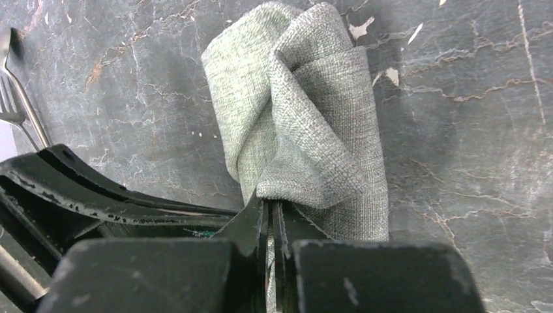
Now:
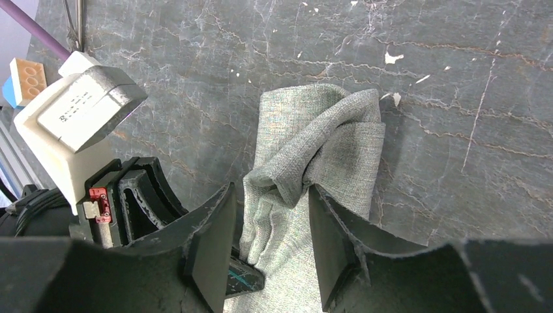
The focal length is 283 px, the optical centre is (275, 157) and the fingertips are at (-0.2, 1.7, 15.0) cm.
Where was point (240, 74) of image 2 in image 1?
[202, 133]
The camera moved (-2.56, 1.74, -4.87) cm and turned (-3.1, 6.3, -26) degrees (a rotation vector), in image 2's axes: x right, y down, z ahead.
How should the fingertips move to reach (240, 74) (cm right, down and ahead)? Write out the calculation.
In image 1: (202, 133)
Lens distortion: small
Corrected for the turn = (202, 133) rotated by (3.1, -6.3, 26) degrees = (190, 79)
Disparity in x = 190 - 240 = -50 px
Pixels from centre = 190 - 275 = -85 px
Depth = (focal length * move right - pixels from centre * move ahead) / disparity = (283 * (-2.56) - (-85) * (-4.87)) / (-50) = (-724.48 - 413.95) / (-50) = -1138.43 / (-50) = 22.8 cm
Right of the camera = (x - centre x) * depth / focal length = (240 - 275) * 22.8 / 283 = -2.8 cm
Down from the camera = (y - centre y) * depth / focal length = (74 - 157) * 22.8 / 283 = -6.7 cm
Offset = (right, down, depth) - fingertips = (-2.8, -6.7, 22.8) - (-0.2, 1.7, 15.0) = (-2.6, -8.4, 7.8) cm
Would closing now pinch that exact spot? no
